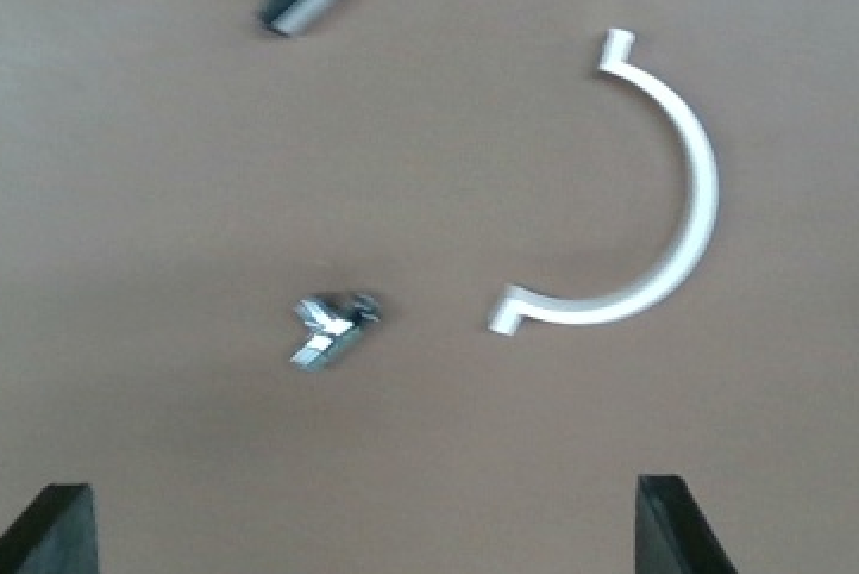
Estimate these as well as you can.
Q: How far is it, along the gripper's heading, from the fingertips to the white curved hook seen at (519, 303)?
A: 39.0 cm
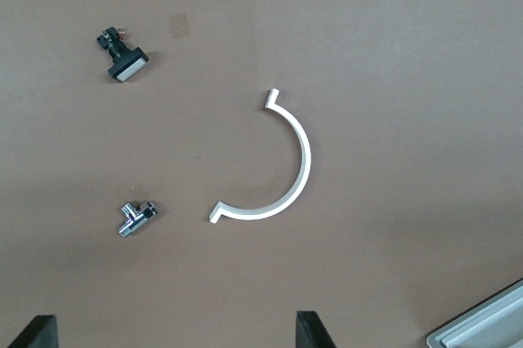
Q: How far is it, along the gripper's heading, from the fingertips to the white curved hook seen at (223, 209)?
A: 38.3 cm
